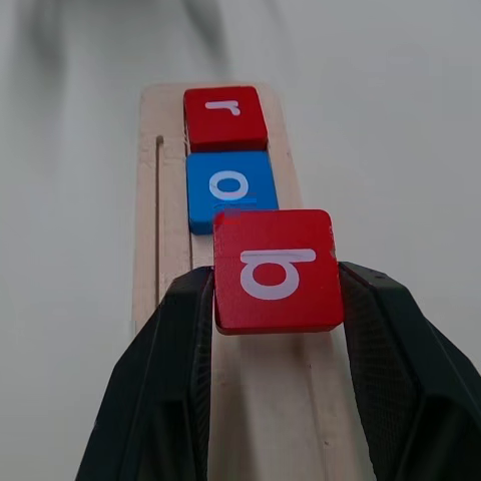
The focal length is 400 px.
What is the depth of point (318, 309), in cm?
9.3
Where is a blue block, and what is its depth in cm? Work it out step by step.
Pixel: (225, 179)
Endpoints: (187, 194), (274, 190)
Size in the image = √((274 - 187)² + (194 - 190)²) = 87 px
True size ≈ 3.1 cm
Distance from the camera = focal length · true size / size in the image = 400 · 3.1 / 87 = 14.3 cm
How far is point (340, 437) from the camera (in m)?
0.11
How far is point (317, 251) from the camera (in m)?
0.10
